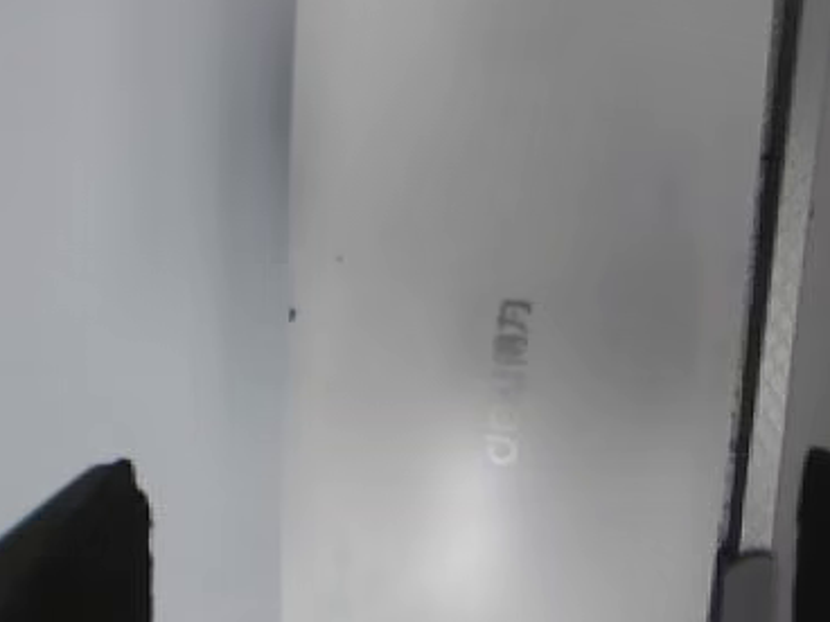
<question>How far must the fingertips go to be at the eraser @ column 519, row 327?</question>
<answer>0.036 meters.</answer>
